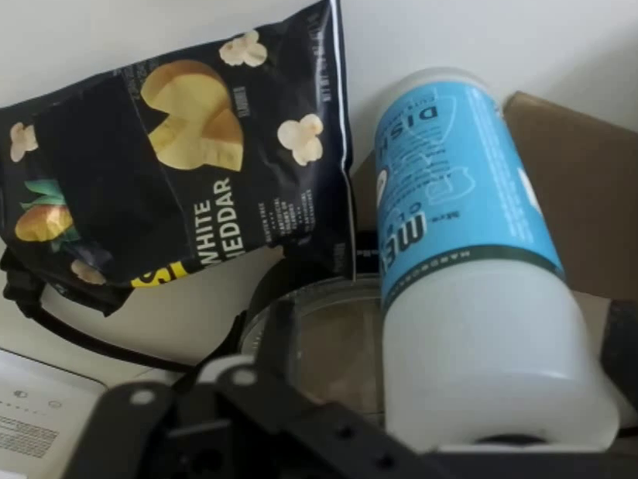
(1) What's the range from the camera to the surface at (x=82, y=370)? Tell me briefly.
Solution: The depth is 41.1 centimetres.
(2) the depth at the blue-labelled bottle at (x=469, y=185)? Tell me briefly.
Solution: 19.8 centimetres from the camera.
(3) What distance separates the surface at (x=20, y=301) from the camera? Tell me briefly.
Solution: Roughly 34.5 centimetres.
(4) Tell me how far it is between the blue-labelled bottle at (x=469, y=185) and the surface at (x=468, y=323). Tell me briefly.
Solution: About 6.0 centimetres apart.
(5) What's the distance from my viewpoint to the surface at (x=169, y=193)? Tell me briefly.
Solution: It's about 24.9 centimetres away.
